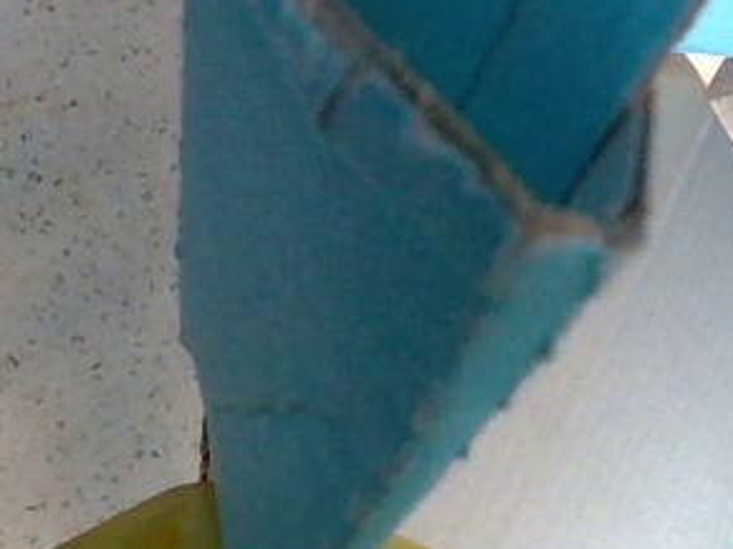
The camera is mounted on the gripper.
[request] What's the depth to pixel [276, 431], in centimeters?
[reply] Roughly 6.1 cm.
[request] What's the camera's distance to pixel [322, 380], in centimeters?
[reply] Somewhere near 5.5 cm.
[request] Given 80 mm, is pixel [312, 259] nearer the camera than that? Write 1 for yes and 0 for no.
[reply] 1
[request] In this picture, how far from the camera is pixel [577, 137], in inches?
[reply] Depth: 1.8 in.
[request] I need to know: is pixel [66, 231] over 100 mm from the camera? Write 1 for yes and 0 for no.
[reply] 1
